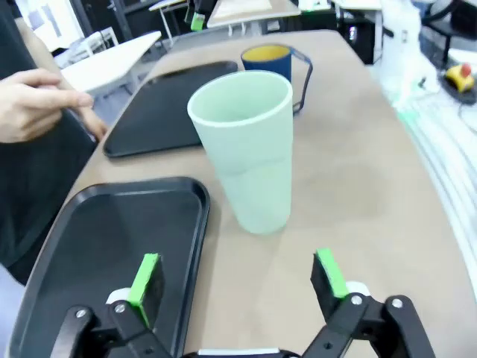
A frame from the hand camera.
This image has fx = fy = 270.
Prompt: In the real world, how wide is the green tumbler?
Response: 7.5 centimetres

